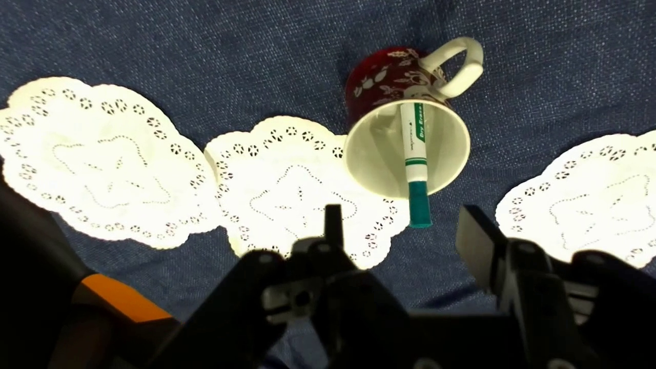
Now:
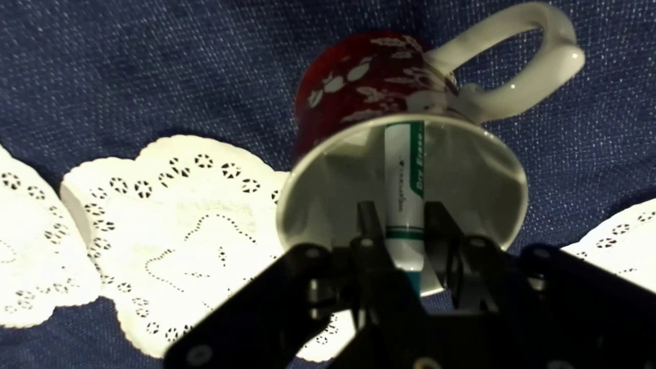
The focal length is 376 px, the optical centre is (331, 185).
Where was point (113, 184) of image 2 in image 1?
[235, 148]
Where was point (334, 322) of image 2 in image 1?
[374, 239]
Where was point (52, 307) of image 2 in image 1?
[187, 234]
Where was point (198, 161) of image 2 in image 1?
[288, 131]
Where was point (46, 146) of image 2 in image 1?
[199, 126]
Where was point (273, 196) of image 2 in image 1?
[334, 151]
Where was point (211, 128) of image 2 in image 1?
[297, 111]
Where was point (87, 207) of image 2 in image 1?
[217, 163]
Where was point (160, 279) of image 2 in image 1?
[258, 211]
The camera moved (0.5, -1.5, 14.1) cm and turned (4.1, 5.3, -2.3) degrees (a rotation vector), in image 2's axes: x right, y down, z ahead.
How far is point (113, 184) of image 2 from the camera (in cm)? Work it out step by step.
Match in image 1: (235, 148)
Lens distortion: small
With the camera's turn undone = (235, 148) rotated by (-4.1, -5.3, 2.3) degrees = (199, 170)
Disparity in x = 199 - 113 = 86 px
Pixels from centre = 199 - 331 = -132 px
Depth = (focal length * move right - pixels from centre * move ahead) / disparity = (376 * 0.5 - (-132) * 14.1) / 86 = (188 - (-1861.2)) / 86 = 2049.2 / 86 = 23.8 cm
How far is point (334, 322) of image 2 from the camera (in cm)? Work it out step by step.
Match in image 1: (374, 239)
Lens distortion: small
With the camera's turn undone = (374, 239) rotated by (-4.1, -5.3, 2.3) degrees = (337, 267)
Disparity in y = 267 - 322 = -55 px
Pixels from centre = 267 - 185 = 82 px
Depth = (focal length * move down - pixels from centre * move ahead) / disparity = (376 * (-1.5) - 82 * 14.1) / (-55) = (-564 - 1156.2) / (-55) = -1720.2 / (-55) = 31.3 cm
